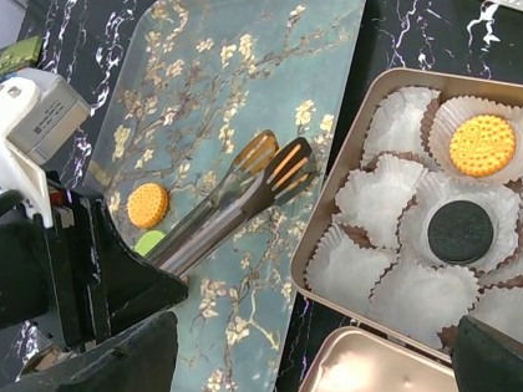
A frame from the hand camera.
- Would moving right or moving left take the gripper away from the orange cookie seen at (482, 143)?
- left
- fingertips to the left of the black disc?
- yes
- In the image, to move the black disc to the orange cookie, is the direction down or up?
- up
